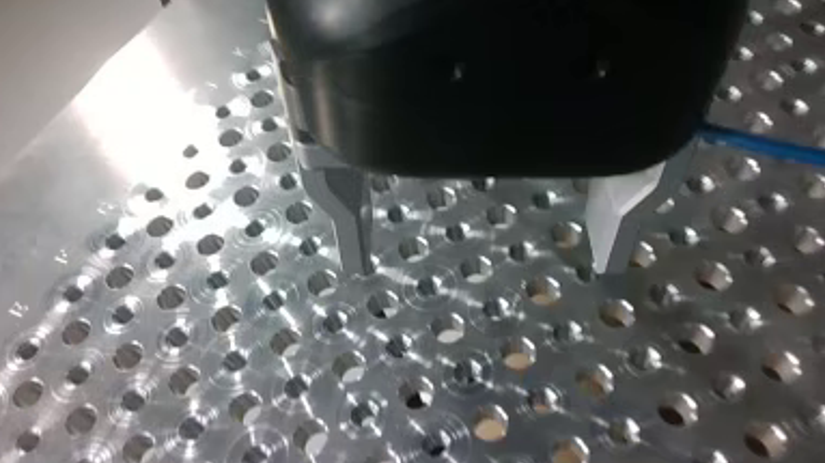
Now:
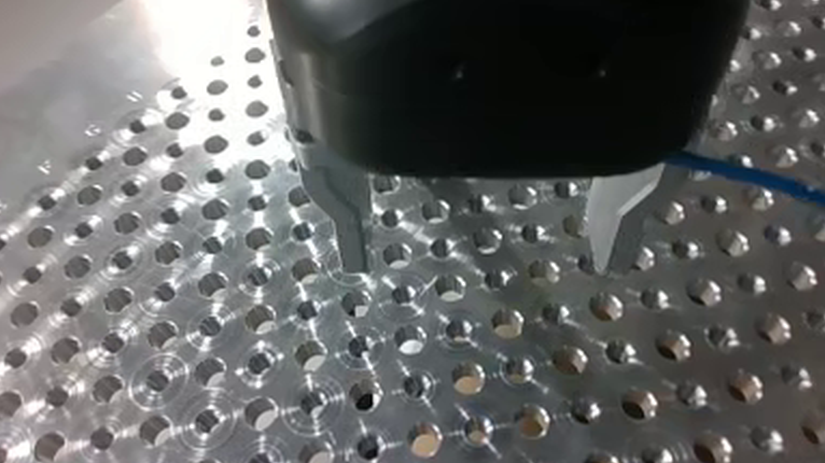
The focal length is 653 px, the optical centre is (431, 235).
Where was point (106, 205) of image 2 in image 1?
[92, 264]
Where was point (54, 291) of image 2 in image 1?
[56, 362]
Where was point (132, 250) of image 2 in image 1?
[131, 303]
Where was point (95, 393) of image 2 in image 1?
[125, 456]
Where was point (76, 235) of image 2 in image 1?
[67, 301]
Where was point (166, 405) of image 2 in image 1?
[207, 452]
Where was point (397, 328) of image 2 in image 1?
[432, 320]
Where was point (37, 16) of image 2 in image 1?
out of view
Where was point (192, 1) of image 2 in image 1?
[137, 48]
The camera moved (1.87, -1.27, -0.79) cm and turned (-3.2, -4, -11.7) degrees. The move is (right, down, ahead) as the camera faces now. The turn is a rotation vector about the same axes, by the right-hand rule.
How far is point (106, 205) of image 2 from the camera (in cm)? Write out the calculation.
Same point in image 1: (92, 264)
Lens distortion: small
With the camera's turn undone = (92, 264) rotated by (3.2, 4, 11.7) degrees = (152, 165)
Parallax in x = 152 − 106 = 46 px
Pixels from centre = 152 − 431 = -279 px
Depth = (focal length × move right − pixels from centre × move ahead) ÷ parallax = (653 × 1.87 − (-279) × (-0.79)) ÷ 46 = (1221.11 − 220.41) ÷ 46 = 1000.7 ÷ 46 = 21.8 cm
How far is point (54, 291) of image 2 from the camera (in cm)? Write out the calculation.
Same point in image 1: (56, 362)
Lens distortion: small
With the camera's turn undone = (56, 362) rotated by (3.2, 4, 11.7) degrees = (103, 250)
Parallax in x = 103 − 54 = 49 px
Pixels from centre = 103 − 431 = -328 px
Depth = (focal length × move right − pixels from centre × move ahead) ÷ parallax = (653 × 1.87 − (-328) × (-0.79)) ÷ 49 = (1221.11 − 259.12) ÷ 49 = 961.99 ÷ 49 = 19.6 cm
